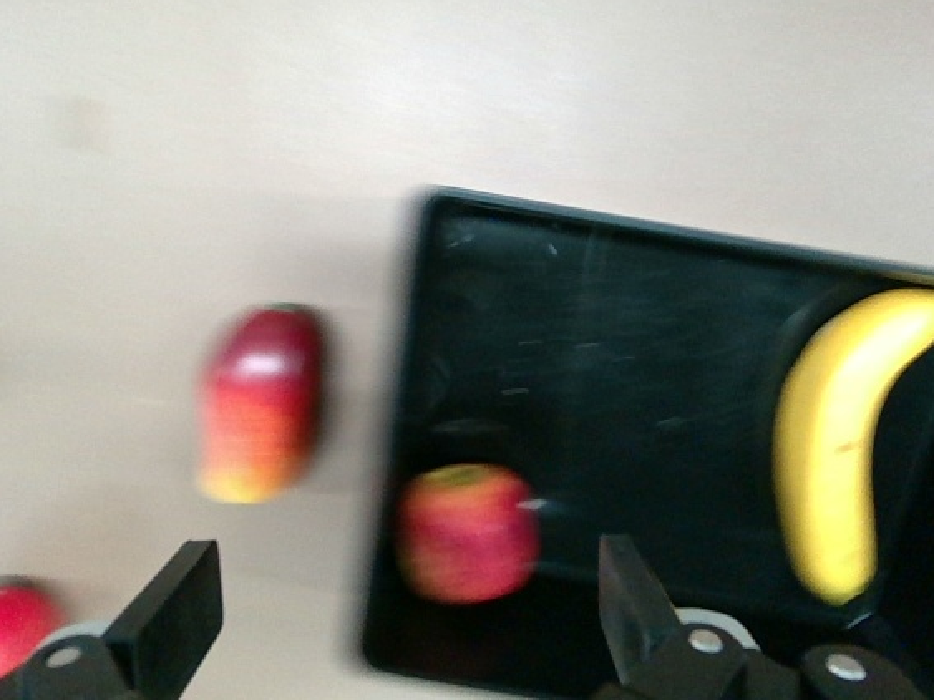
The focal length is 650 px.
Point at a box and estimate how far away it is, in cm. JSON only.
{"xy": [616, 329], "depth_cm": 37.0}
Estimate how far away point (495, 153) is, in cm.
35.4
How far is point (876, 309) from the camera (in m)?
0.342
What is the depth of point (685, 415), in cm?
37.9
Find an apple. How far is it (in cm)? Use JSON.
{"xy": [470, 531], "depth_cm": 35.4}
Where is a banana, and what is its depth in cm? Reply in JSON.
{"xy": [835, 445], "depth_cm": 34.1}
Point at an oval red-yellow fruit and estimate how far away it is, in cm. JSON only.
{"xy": [259, 402], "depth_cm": 33.6}
